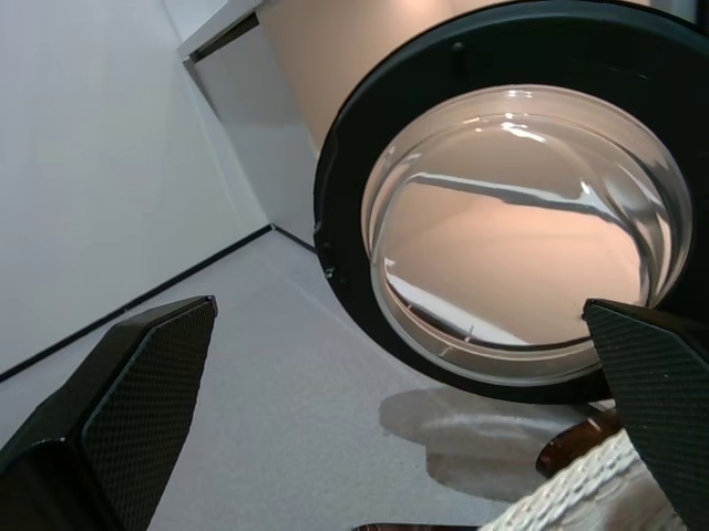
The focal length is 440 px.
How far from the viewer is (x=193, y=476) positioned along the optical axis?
0.838 metres

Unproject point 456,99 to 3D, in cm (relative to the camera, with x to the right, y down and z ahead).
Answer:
(8.6, -13.8, 35.0)

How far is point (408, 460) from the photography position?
28.22 inches

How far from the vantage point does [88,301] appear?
1.517 meters

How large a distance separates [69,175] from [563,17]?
1507mm

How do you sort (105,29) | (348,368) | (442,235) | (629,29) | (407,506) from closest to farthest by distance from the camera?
(629,29)
(442,235)
(407,506)
(348,368)
(105,29)

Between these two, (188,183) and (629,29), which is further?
(188,183)

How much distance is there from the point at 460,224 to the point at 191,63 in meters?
1.371

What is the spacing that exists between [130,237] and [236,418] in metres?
0.913

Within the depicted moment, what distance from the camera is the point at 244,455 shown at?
84.1 cm

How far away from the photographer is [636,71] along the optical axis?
0.978 feet

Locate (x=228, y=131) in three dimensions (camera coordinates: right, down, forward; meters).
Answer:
(-0.428, -0.487, 1.518)

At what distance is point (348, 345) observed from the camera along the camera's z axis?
100.5cm

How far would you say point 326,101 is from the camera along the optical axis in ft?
2.802

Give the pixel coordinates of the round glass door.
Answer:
(521, 220)

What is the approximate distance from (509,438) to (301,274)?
830mm

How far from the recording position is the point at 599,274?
36.2cm

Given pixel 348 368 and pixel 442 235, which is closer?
pixel 442 235
